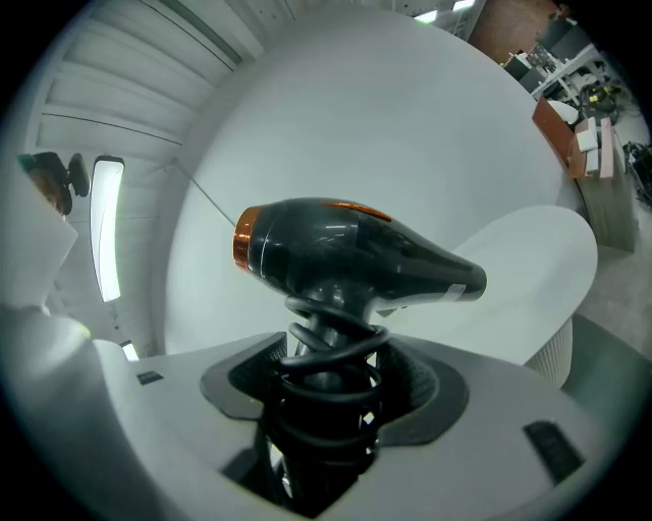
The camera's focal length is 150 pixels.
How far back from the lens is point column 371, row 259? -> 10.6 centimetres.
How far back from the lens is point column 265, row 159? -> 63.6 centimetres.
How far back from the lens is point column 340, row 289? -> 10.4 centimetres.
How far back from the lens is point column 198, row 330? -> 102.8 centimetres.
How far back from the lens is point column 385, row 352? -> 8.8 centimetres.
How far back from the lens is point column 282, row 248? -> 10.2 centimetres.
